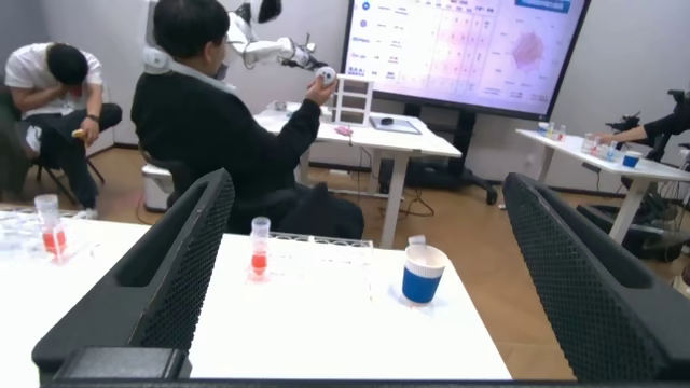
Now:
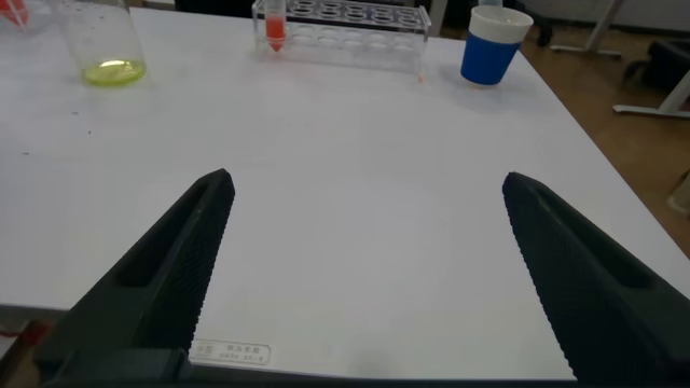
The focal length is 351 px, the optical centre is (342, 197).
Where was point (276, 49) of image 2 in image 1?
[261, 273]
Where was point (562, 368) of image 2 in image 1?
out of view
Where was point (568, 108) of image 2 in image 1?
[519, 263]
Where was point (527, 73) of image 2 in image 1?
[455, 287]
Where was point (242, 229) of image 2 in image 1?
out of view
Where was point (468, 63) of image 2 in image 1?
[406, 286]
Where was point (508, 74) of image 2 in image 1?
[440, 289]
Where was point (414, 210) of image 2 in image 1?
out of view
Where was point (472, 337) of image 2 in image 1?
out of view
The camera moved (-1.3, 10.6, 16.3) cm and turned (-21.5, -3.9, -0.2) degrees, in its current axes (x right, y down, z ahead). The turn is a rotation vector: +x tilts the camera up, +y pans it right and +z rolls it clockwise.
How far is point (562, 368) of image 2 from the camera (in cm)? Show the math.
Match in image 1: out of view, so can't triangulate
Depth by eye ≈ 22.5 cm
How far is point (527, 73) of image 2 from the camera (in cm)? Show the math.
Match in image 1: (455, 287)
Lens distortion: small
Without the rotation = (455, 287) rotated by (21.5, 3.9, 0.2) degrees = (479, 154)
Shift in y = 154 - 73 = 81 px
Pixels from centre = 154 - 197 = -43 px
Depth = (focal length · move down - pixels from centre · move ahead) / shift = (351 · 10.6 - (-43) · 16.3) / 81 = (3720.6 - (-700.9)) / 81 = 4421.5 / 81 = 54.6 cm
